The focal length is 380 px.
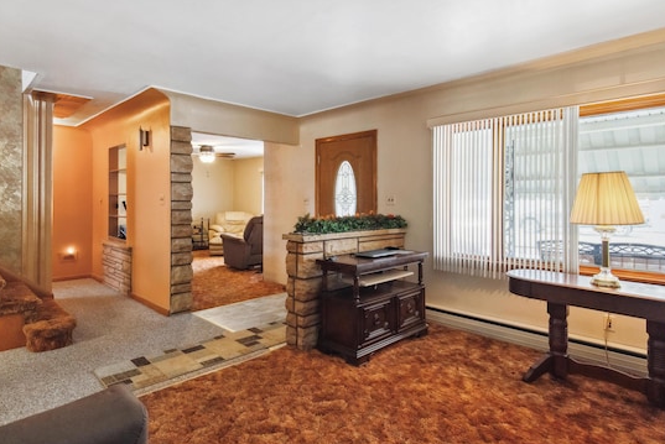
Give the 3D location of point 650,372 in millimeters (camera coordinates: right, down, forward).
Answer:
(2019, 959, 2325)

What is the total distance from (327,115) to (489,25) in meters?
2.72

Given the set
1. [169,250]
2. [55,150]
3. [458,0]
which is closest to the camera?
[458,0]

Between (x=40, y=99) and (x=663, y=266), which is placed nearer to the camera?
(x=663, y=266)

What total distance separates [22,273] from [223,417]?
3.14 metres

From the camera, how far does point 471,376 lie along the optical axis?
2.74 meters

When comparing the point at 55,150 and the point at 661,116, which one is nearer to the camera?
the point at 661,116

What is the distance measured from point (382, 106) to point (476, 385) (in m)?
3.11

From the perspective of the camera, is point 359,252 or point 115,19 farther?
point 359,252

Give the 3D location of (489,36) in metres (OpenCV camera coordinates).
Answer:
(1.12, -1.32, 2.73)

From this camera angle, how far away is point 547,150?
10.4 ft

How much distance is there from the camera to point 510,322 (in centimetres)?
346

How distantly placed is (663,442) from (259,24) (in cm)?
342

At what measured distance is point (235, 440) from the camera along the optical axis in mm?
1999

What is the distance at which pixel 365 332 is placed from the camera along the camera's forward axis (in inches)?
120

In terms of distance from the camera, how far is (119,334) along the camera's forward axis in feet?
12.0

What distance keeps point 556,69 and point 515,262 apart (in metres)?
1.66

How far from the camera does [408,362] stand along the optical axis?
9.79ft

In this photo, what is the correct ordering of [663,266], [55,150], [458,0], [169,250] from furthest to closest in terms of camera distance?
[55,150], [169,250], [663,266], [458,0]

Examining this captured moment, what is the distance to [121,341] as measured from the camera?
11.4ft

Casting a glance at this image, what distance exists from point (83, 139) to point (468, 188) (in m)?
6.01

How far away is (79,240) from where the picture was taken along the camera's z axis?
20.7 ft

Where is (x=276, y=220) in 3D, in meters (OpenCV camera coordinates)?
(-0.84, -0.01, 5.83)
